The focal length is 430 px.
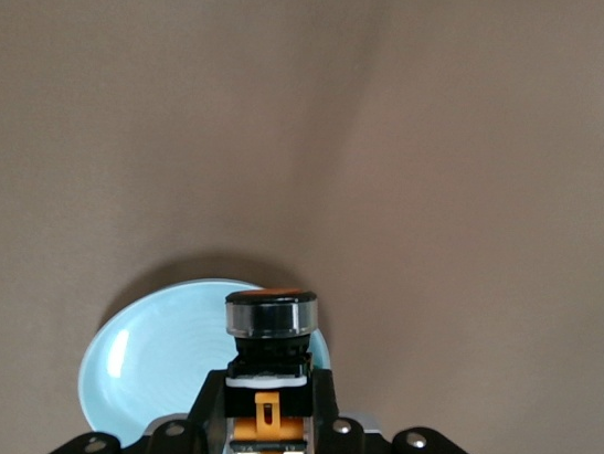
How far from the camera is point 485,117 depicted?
0.306 metres

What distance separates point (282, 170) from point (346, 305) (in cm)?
12.4

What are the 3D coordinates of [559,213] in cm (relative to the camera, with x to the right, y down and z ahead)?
(21.2, -1.1, 35.3)

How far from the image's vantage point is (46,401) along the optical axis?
0.320 meters

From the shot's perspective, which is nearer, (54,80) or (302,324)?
(302,324)

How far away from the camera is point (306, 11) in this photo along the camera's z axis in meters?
0.255

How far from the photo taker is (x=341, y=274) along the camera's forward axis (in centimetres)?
33.1

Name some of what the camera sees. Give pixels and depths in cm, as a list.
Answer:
- orange switch [269,344]: 15.5 cm
- blue plate [151,360]: 32.3 cm

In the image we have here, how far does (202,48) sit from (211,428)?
0.683 ft

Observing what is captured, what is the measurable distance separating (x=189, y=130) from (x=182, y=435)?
19.6cm

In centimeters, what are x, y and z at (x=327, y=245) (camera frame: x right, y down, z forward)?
(1.9, 1.4, 31.9)

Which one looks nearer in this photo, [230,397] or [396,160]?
[230,397]

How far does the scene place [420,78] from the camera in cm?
28.5

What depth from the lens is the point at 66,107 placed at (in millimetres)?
247

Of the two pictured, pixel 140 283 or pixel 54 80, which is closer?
pixel 54 80

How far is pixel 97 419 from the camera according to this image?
0.319m

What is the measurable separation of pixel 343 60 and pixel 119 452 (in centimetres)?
24.1

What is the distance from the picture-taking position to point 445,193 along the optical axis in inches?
12.71
